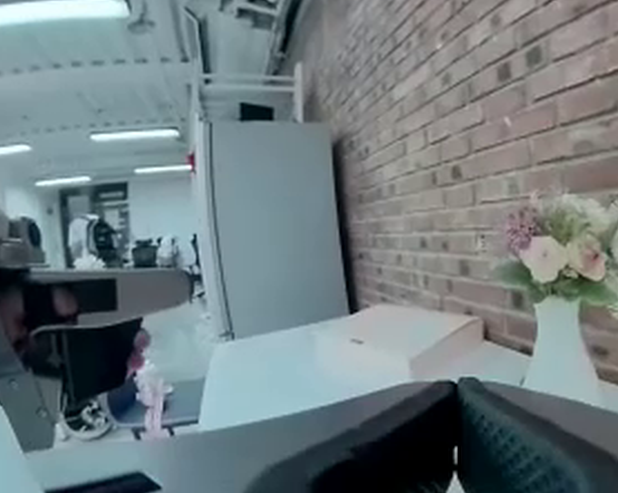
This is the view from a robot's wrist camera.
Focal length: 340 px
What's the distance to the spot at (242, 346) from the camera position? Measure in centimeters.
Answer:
103.9 centimeters
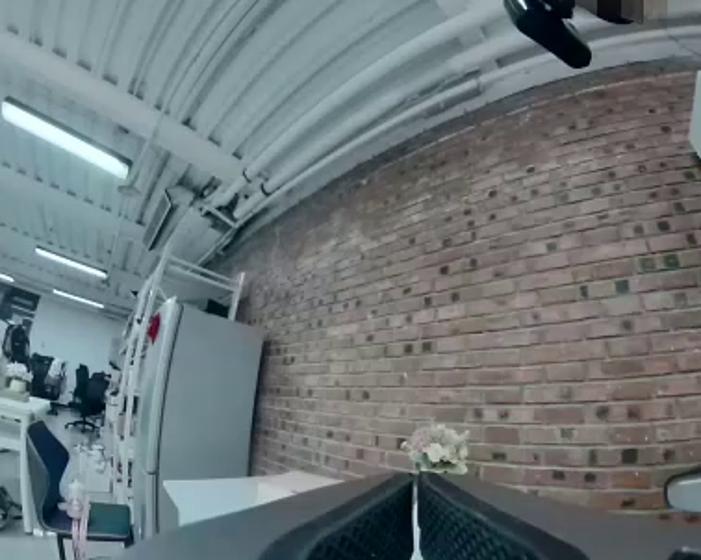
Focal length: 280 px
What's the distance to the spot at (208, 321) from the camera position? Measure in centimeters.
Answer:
147.6 centimeters
